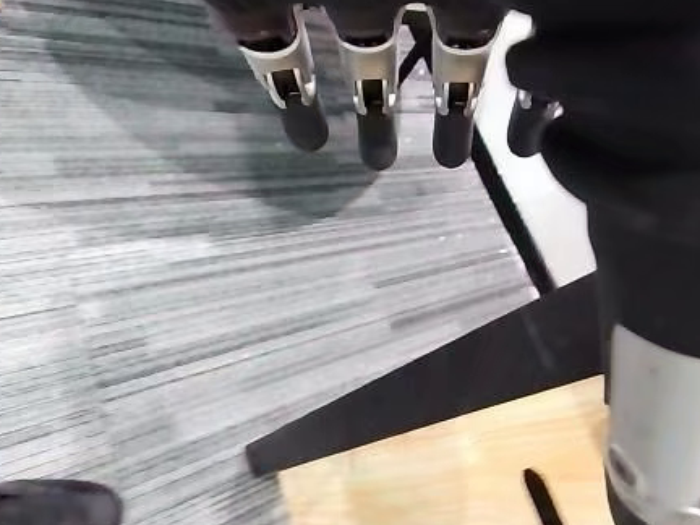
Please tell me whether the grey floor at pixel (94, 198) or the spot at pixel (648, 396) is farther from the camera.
The grey floor at pixel (94, 198)
